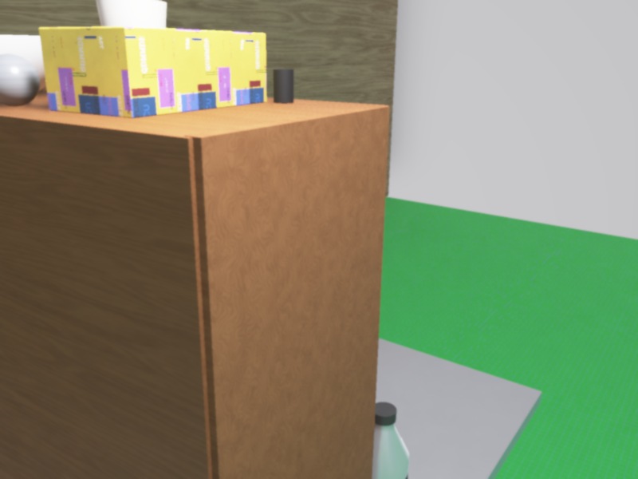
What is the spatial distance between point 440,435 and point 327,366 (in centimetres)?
54.9

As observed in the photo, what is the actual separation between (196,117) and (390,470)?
1.555 ft

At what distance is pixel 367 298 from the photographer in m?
0.555

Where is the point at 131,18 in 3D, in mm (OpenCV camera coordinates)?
(-186, -218, 570)

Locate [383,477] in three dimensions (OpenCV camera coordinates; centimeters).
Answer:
(7.7, 28.0, 67.9)

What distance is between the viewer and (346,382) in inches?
21.61

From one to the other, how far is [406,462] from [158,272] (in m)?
0.453

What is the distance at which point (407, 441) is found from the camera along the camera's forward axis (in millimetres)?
958

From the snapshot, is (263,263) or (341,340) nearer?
(263,263)

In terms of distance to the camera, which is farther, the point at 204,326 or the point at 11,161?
the point at 11,161

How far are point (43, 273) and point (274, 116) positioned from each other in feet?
0.715

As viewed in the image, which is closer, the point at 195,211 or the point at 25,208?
the point at 195,211

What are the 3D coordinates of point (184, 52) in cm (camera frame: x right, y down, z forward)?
(-10.5, -14.6, 45.0)

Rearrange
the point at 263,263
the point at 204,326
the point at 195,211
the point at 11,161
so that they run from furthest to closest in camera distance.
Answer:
1. the point at 11,161
2. the point at 263,263
3. the point at 204,326
4. the point at 195,211

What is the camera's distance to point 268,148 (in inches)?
15.04

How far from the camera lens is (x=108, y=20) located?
22.59 inches

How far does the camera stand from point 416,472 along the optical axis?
88.7cm

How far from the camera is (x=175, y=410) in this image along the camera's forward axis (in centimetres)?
40.2

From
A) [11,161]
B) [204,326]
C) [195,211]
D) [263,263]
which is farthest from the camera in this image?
[11,161]

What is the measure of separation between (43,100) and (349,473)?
1.557ft

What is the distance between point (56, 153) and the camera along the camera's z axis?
400 mm

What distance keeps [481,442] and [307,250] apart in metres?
0.667

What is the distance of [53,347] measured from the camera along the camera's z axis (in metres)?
0.471
